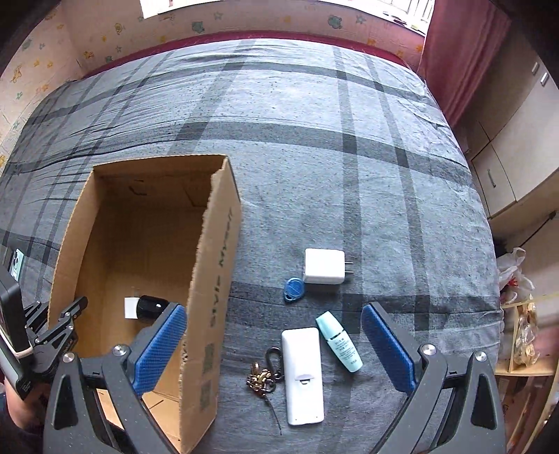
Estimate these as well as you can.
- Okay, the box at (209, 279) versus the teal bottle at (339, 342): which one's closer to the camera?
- I'd say the box.
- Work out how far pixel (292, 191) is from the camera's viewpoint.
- The camera is 321mm from pixel (292, 191).
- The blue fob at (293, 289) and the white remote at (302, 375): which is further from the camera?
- The blue fob is deeper.
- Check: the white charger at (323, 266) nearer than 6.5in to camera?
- no
